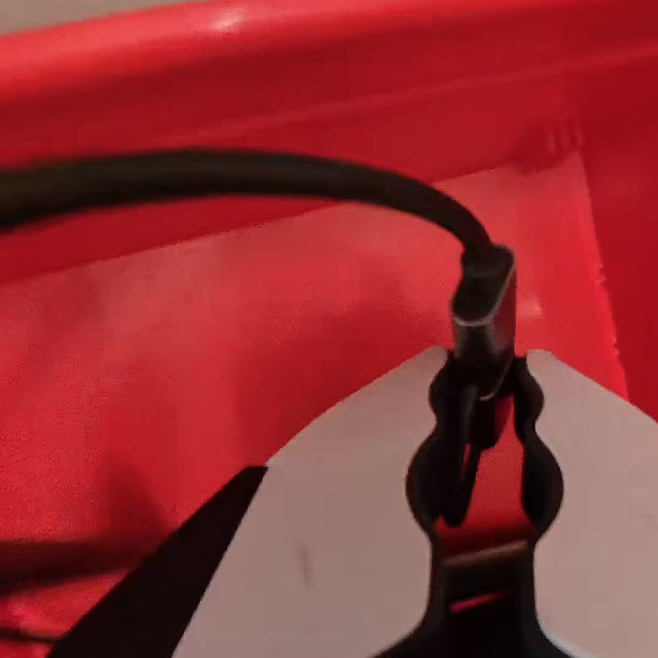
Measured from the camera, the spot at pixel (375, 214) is 18.5 centimetres away.
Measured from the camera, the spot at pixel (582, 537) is 7.5 centimetres away.
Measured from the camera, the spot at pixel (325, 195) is 8.6 centimetres away.
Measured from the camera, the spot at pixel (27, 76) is 8.6 centimetres away.
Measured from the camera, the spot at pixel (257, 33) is 8.6 centimetres away.
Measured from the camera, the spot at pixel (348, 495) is 8.9 centimetres away.
